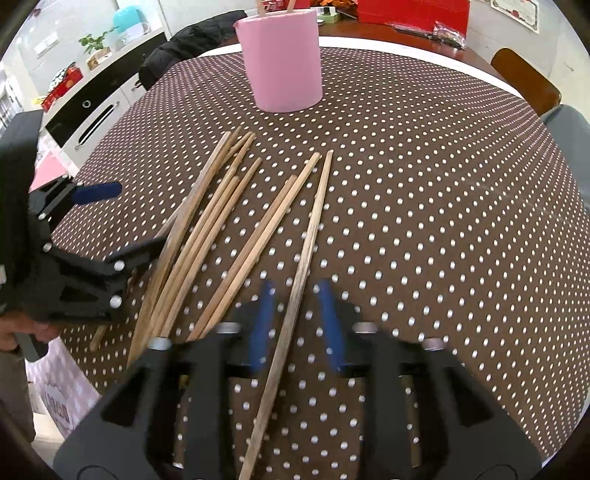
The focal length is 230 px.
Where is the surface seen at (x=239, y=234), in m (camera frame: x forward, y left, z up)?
(0.157, 0.040, -0.004)

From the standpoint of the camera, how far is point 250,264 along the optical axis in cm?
14.3

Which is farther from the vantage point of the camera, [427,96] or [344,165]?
[427,96]

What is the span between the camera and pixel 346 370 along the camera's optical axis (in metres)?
0.064

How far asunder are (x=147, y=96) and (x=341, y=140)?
0.438 m

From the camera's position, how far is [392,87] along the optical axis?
23.3 cm

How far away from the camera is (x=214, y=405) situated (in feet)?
0.135

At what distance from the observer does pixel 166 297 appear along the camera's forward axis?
13.4 centimetres

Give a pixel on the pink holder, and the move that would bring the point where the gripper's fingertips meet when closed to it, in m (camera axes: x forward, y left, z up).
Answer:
(282, 62), offset (0.041, 0.014, 0.190)

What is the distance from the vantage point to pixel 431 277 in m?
0.124

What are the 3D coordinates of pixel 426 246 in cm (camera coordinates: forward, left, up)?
(13.5, -8.7, -1.2)

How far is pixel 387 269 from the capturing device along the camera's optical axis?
0.433 ft

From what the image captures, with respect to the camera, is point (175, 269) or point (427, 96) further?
point (427, 96)

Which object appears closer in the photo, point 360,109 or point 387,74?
point 360,109

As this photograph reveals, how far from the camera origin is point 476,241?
0.129m

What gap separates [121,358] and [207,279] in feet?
0.343

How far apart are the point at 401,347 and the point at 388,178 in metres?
0.131

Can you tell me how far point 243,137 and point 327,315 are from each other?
0.599 feet
